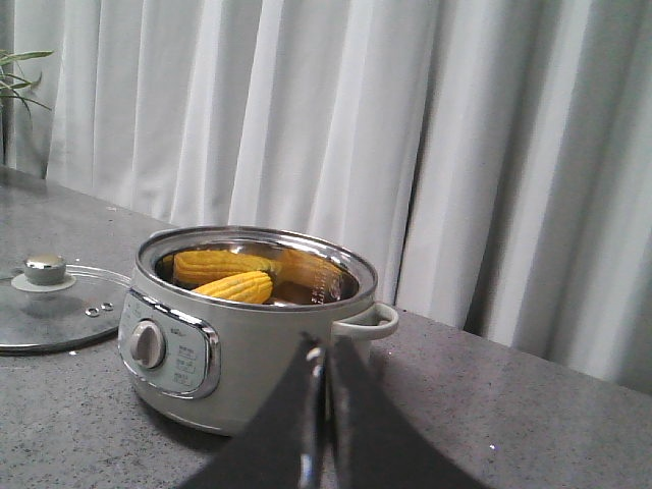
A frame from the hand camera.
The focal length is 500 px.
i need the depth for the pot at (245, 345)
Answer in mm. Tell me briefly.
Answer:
It's about 397mm away.
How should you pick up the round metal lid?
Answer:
Grip it by the knob in its middle and lift it straight up.
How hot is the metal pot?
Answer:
I can't tell from a photo.
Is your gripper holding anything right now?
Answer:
I can't see anything held; only a dark, blurry shape shows at the bottom of the view.
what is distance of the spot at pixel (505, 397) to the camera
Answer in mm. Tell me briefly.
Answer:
It's roughly 583mm from the lens.
